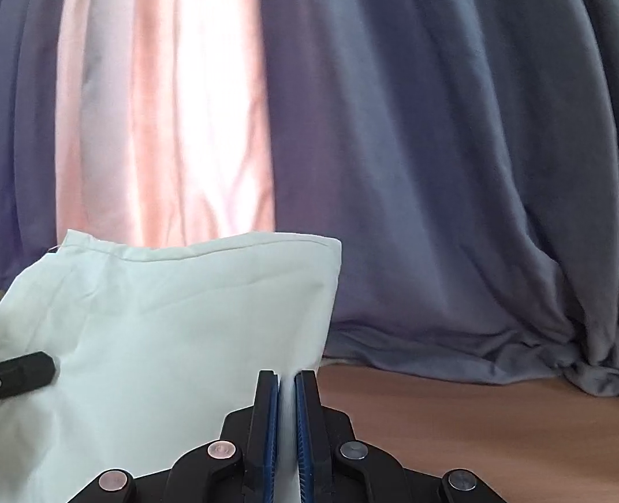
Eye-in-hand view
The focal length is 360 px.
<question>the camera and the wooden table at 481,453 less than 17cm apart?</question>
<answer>No.</answer>
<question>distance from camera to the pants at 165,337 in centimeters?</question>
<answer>The camera is 15.1cm from the pants at 165,337.</answer>
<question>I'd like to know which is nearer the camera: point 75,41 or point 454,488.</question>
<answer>Point 454,488, by the look of it.</answer>
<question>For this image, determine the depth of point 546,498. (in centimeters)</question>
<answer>26.3cm or so.</answer>
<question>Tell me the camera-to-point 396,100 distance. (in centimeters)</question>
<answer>Depth: 45.4cm.</answer>
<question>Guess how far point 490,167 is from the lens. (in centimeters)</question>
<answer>About 40.7cm from the camera.</answer>
